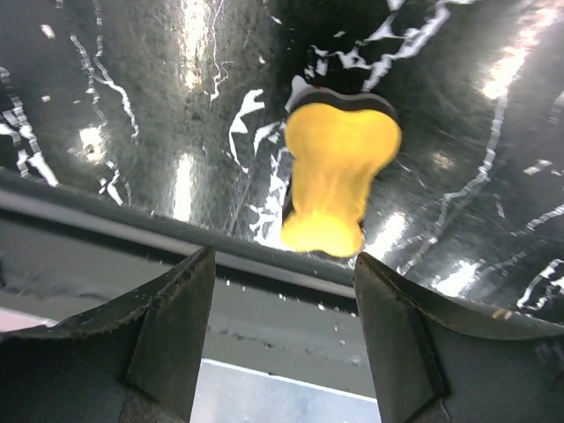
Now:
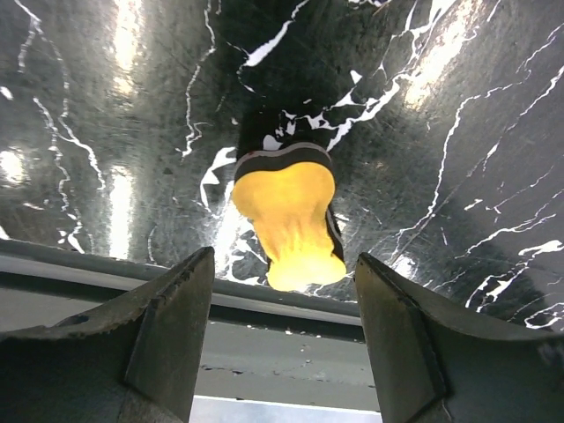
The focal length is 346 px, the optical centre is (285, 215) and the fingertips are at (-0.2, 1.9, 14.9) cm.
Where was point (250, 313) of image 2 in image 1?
[282, 284]
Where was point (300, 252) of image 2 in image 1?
[326, 212]
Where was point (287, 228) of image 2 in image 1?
[327, 180]
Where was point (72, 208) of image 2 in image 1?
[110, 155]
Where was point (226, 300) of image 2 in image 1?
[258, 267]
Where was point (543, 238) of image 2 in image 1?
out of view
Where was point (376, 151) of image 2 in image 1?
[418, 95]
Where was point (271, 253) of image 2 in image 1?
[297, 201]
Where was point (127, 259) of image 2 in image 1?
[162, 213]
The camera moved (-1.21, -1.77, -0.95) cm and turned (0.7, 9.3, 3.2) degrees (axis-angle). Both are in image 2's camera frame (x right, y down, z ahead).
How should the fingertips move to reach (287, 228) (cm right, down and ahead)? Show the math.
In image 1: (327, 180)
Lens distortion: small
With the camera's turn undone = (327, 180) rotated by (-0.7, -9.3, -3.2) degrees = (269, 184)
Parallax in y = 184 - 228 = -44 px
Pixels from centre = 184 - 215 = -31 px
Depth = (focal length × move down - pixels from centre × move ahead) / parallax = (346 × (-1.77) - (-31) × (-0.95)) / (-44) = (-612.42 - 29.45) / (-44) = -641.87 / (-44) = 14.6 cm
Right of the camera = (x - centre x) × depth / focal length = (287 - 285) × 14.6 / 346 = 0.1 cm
Down from the camera = (y - centre y) × depth / focal length = (228 - 215) × 14.6 / 346 = 0.5 cm
From the fingertips = (right, down, depth) - fingertips = (0.1, 0.5, 14.6) - (-0.2, 1.9, 14.9) = (0.3, -1.4, -0.3) cm
Is that point where the fingertips would close? maybe
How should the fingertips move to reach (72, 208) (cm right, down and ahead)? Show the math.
In image 1: (110, 155)
Lens distortion: small
With the camera's turn undone = (110, 155) rotated by (-0.7, -9.3, -3.2) degrees = (29, 166)
Parallax in x = 29 - 72 = -43 px
Pixels from centre = 29 - 285 = -256 px
Depth = (focal length × move right - pixels from centre × move ahead) / parallax = (346 × (-1.21) - (-256) × (-0.95)) / (-43) = (-418.66 - 243.2) / (-43) = -661.86 / (-43) = 15.4 cm
Right of the camera = (x - centre x) × depth / focal length = (72 - 285) × 15.4 / 346 = -9.5 cm
Down from the camera = (y - centre y) × depth / focal length = (208 - 215) × 15.4 / 346 = -0.3 cm
From the fingertips = (right, down, depth) - fingertips = (-9.5, -0.3, 15.4) - (-0.2, 1.9, 14.9) = (-9.3, -2.2, 0.5) cm
Is that point where the fingertips would close? no
